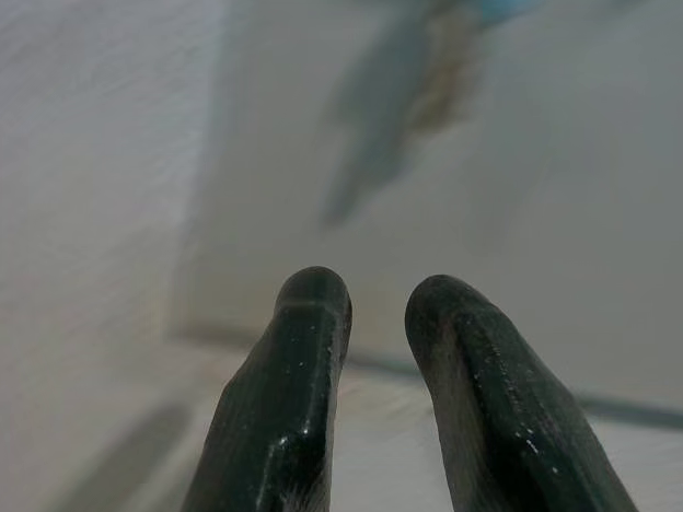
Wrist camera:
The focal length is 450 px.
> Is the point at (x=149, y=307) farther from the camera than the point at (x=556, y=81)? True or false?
True
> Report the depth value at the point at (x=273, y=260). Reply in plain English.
The depth is 12.7cm.
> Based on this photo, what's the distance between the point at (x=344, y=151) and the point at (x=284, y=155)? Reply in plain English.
I'd say 1.6cm.
